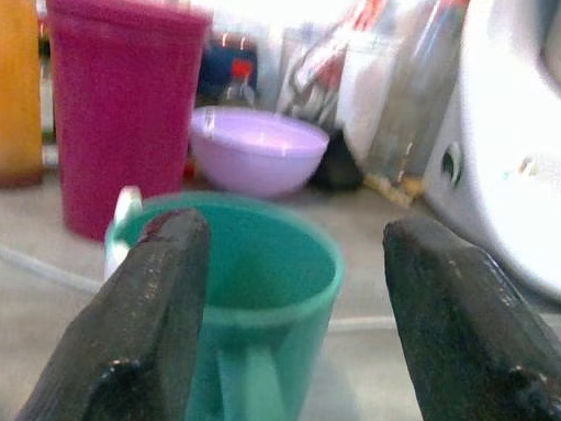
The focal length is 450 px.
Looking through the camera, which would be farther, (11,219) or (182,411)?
(11,219)

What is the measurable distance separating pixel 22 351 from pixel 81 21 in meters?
0.181

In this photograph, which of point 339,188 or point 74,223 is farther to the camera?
point 339,188

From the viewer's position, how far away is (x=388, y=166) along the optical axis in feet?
1.794

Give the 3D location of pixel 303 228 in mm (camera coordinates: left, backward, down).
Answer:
(-10, -189, 7)

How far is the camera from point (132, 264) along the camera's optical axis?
0.071 metres

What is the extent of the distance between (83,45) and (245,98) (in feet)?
0.813

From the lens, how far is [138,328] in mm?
60

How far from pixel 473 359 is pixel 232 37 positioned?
49.9 cm

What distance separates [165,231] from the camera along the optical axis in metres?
0.084

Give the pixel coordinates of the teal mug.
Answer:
(245, 283)

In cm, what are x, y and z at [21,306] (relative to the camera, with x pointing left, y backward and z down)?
(13.9, -23.5, 5.1)

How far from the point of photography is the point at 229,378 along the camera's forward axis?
0.377 feet

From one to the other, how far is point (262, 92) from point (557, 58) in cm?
28.6

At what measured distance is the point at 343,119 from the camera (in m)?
0.510

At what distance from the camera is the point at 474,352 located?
62 mm

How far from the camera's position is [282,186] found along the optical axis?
0.419 metres

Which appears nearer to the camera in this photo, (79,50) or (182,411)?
(182,411)
